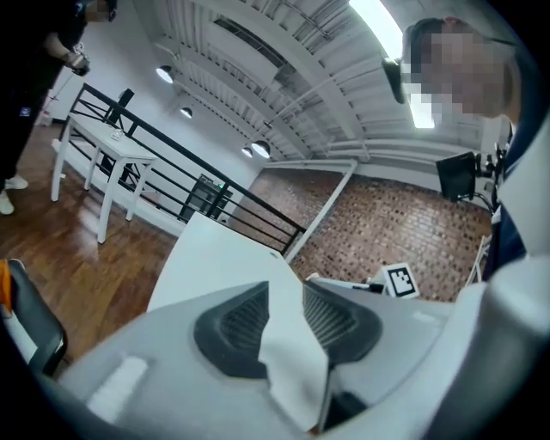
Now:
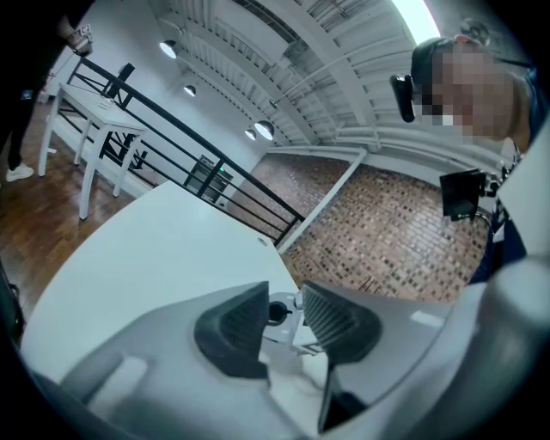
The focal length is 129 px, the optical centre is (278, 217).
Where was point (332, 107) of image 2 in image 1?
[322, 124]
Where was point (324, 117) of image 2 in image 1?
[315, 132]
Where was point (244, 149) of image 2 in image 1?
[241, 165]
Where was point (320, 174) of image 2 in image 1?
[317, 187]
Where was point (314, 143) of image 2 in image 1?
[308, 157]
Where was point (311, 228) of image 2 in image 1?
[312, 238]
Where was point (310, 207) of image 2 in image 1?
[310, 218]
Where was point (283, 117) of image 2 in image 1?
[277, 134]
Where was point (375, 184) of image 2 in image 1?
[368, 192]
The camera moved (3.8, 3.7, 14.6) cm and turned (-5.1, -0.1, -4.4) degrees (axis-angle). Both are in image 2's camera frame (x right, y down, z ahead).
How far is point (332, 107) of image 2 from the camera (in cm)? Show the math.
Match in image 1: (322, 124)
Lens distortion: too large to triangulate
Depth by eye ≈ 176.9 cm
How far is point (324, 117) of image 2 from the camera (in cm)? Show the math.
Match in image 1: (315, 132)
Lens distortion: too large to triangulate
Depth by eye ≈ 212.9 cm
